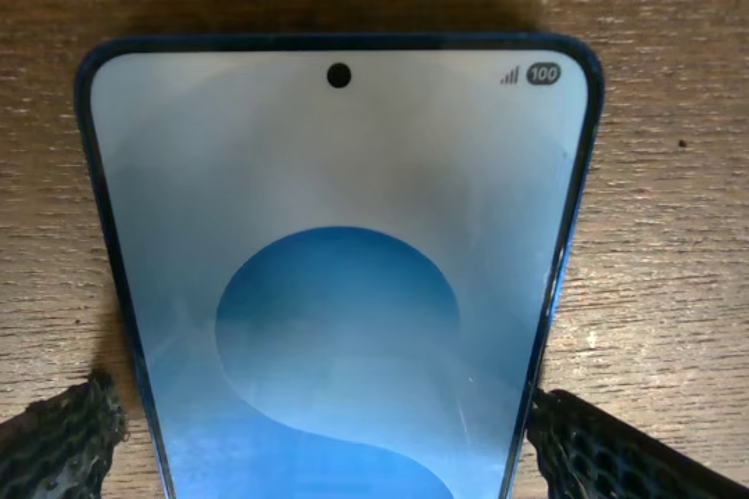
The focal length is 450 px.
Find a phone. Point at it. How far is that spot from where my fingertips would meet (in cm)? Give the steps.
Where the fingertips would meet: at (327, 409), depth ≈ 9.5 cm
Phone: at (339, 173), depth ≈ 7.1 cm
Ahead = object depth − fingertip depth = 7.1 − 9.5 = -2.4 cm
Right of the fingertips ≈ 0.2 cm
Down from the fingertips ≈ -4.6 cm
Straight-line distance = √(ahead² + right² + down²) = √((-2.4)² + 0.2² + (-4.6)²) = 5.2 cm
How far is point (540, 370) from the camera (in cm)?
9.0
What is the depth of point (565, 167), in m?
0.072
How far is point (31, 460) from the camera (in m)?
0.073
